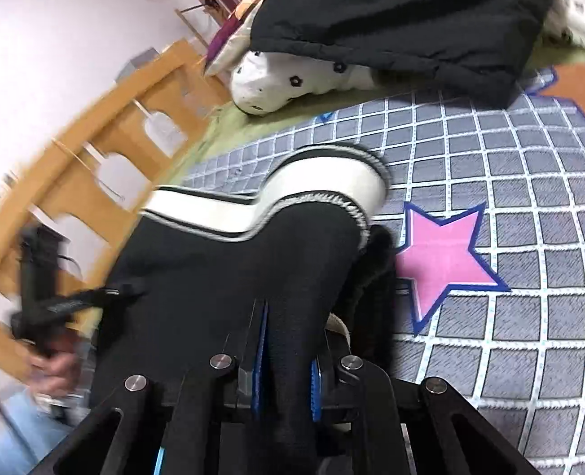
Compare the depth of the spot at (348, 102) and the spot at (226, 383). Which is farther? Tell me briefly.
My answer is the spot at (348, 102).
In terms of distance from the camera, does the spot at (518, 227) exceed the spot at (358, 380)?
Yes
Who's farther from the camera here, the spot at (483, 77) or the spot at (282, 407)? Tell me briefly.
The spot at (483, 77) is further away.
